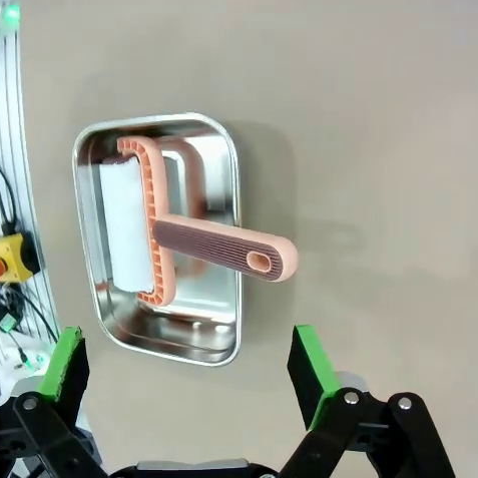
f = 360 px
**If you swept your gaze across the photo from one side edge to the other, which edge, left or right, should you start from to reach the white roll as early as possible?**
left

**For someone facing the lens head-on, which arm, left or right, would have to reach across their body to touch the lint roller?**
left

